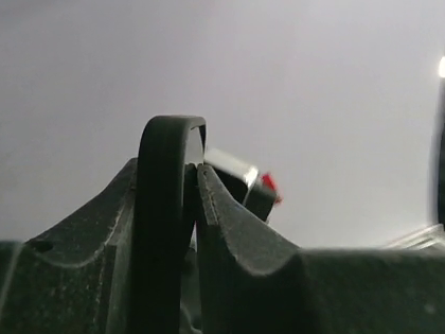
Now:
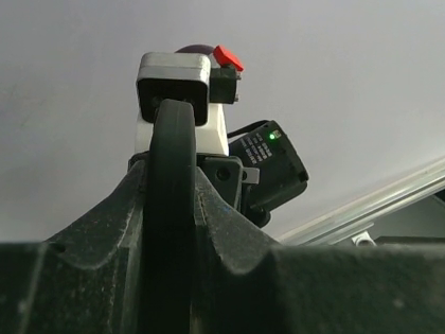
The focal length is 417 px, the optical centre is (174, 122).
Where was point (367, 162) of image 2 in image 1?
[338, 232]
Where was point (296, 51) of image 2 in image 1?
[284, 116]
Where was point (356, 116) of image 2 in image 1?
[332, 185]
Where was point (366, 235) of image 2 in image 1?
hidden
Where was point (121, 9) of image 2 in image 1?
[123, 53]
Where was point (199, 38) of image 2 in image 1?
[195, 92]
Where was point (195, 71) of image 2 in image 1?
moved
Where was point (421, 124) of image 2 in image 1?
[389, 199]
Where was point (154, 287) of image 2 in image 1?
on the gripper
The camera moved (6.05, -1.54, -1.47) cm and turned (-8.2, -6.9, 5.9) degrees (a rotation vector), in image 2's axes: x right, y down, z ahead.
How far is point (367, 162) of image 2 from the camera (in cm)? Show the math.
Match in image 1: (338, 232)
Lens distortion: small
With the camera's turn undone = (338, 232) rotated by (8.2, 6.9, -5.9) degrees = (402, 154)
Parallax in x = 402 - 367 = 35 px
Pixels from centre = 402 - 174 = 228 px
Depth = (focal length × move right - pixels from centre × move ahead) / parallax = (417 × 6.05 - 228 × (-1.47)) / 35 = (2522.85 - (-335.16)) / 35 = 2858.01 / 35 = 81.7 cm
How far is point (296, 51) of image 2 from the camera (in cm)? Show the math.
Match in image 1: (284, 116)
Lens distortion: small
With the camera's turn undone = (284, 116) rotated by (8.2, 6.9, -5.9) degrees = (337, 40)
Parallax in x = 337 - 296 = 41 px
Pixels from centre = 337 - 174 = 163 px
Depth = (focal length × move right - pixels from centre × move ahead) / parallax = (417 × 6.05 - 163 × (-1.47)) / 41 = (2522.85 - (-239.61)) / 41 = 2762.46 / 41 = 67.4 cm
